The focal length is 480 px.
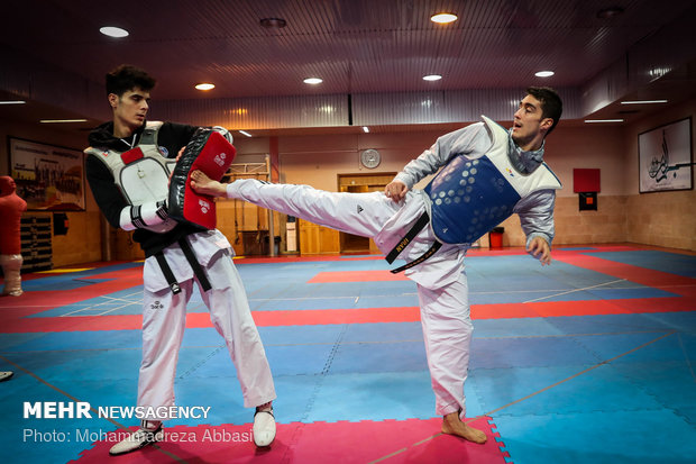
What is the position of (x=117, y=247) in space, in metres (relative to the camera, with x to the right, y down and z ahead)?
(-7.06, 0.48, 14.81)

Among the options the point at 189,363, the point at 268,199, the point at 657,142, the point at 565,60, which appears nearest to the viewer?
the point at 268,199

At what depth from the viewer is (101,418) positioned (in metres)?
2.88

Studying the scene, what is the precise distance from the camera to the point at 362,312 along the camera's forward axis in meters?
5.68

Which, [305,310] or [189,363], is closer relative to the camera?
[189,363]

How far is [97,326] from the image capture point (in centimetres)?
543

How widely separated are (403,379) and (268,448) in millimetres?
1288

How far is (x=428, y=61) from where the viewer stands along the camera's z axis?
32.9 ft

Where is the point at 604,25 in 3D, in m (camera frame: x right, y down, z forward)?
(4.37, -3.52, 8.25)

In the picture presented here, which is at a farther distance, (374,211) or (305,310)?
(305,310)

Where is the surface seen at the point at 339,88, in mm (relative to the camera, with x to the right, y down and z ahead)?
(-211, -3595, 12117)

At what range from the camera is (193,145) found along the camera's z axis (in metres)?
2.47

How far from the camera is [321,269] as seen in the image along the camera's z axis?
10.6m

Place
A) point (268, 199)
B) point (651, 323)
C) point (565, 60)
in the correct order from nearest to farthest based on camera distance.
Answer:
point (268, 199) → point (651, 323) → point (565, 60)

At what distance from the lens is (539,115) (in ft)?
8.61

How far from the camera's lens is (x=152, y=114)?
42.5 ft

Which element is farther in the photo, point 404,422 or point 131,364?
point 131,364

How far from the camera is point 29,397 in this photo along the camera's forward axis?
10.7 ft

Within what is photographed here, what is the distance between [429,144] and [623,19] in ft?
22.8

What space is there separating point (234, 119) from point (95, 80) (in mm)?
3389

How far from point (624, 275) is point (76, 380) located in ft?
25.6

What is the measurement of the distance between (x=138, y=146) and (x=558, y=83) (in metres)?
12.1

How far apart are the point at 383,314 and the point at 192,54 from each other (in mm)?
6580
